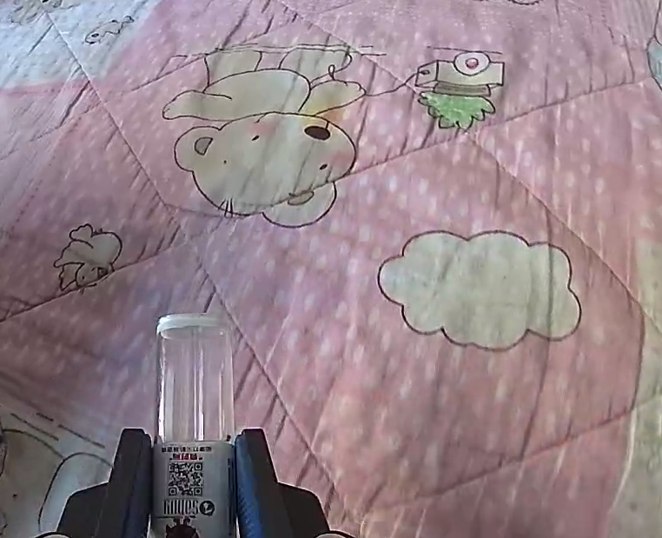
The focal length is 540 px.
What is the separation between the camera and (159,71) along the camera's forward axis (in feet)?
0.91

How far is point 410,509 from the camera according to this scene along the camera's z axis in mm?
141

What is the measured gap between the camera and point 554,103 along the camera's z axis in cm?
21.0

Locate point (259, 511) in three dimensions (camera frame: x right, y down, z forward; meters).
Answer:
(-0.011, 0.043, 0.087)

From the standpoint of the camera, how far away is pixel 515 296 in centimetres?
17.0

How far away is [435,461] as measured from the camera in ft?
0.48

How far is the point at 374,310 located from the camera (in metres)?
0.18

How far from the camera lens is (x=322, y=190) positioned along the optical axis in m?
0.21

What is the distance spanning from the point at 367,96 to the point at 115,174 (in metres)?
0.12

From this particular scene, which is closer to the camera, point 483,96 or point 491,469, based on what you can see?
point 491,469

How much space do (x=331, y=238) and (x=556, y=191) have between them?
0.290 feet

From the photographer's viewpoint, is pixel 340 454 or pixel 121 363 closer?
pixel 340 454

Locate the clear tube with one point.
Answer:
(193, 457)

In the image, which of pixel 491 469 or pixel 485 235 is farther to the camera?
pixel 485 235

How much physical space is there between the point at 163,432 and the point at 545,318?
12.2 centimetres

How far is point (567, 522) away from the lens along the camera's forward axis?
0.13 m

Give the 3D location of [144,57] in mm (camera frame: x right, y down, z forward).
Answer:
(-105, -129, 289)

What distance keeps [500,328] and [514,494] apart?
2.04 inches
